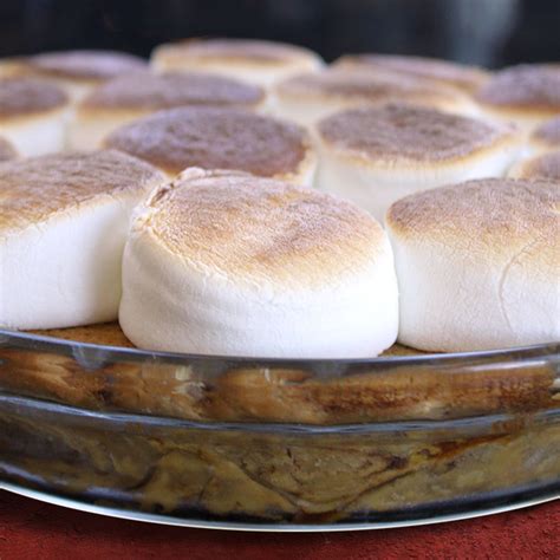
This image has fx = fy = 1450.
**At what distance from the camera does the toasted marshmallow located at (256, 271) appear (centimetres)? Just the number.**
26.5

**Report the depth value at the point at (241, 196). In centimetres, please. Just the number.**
29.1

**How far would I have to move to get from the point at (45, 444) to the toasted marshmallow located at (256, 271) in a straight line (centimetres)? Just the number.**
5.0

